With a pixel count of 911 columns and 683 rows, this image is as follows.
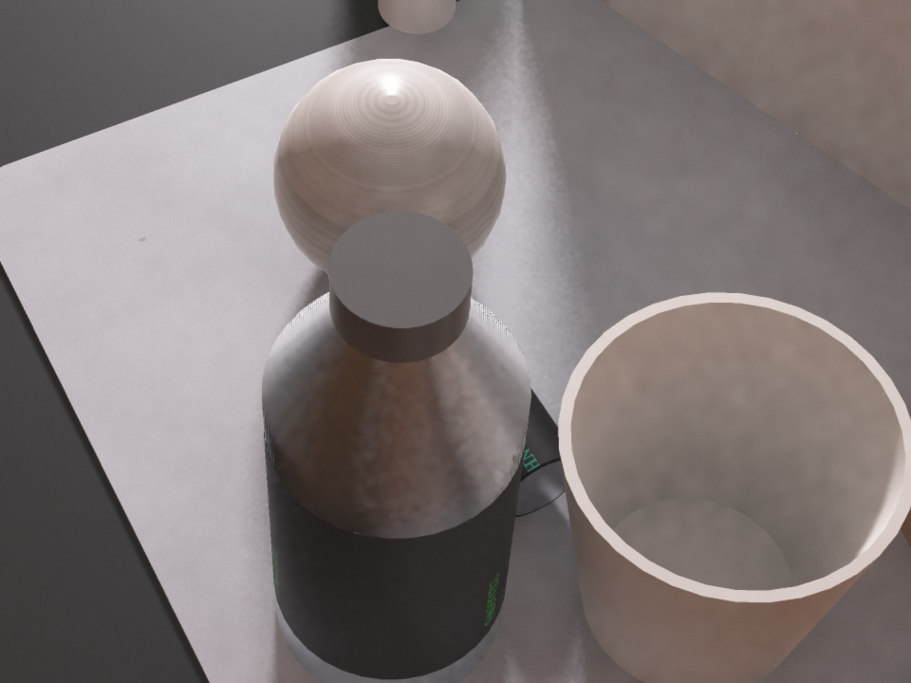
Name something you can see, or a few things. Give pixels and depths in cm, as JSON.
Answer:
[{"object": "bottle", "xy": [394, 460], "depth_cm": 44.7}, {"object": "cup", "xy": [726, 482], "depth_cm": 56.6}]

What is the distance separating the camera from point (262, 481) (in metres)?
0.575

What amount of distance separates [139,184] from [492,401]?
0.214 metres

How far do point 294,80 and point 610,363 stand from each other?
0.190 metres

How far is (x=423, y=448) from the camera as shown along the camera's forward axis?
0.447m

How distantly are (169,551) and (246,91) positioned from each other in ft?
0.537

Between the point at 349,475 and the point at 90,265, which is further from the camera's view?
the point at 90,265

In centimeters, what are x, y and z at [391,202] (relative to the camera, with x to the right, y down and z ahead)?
(-1.7, -3.8, 56.3)

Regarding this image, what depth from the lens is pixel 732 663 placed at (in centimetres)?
51.7

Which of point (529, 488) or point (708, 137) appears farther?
point (708, 137)

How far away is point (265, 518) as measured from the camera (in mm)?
569

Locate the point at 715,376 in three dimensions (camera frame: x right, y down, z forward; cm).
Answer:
(6.7, 0.9, 53.7)

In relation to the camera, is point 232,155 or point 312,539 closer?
point 312,539

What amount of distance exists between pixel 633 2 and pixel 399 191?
14.7cm

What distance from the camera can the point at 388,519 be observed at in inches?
18.01

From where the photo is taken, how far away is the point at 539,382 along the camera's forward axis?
0.597 metres

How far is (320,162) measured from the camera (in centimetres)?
56.6

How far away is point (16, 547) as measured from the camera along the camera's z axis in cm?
56.3
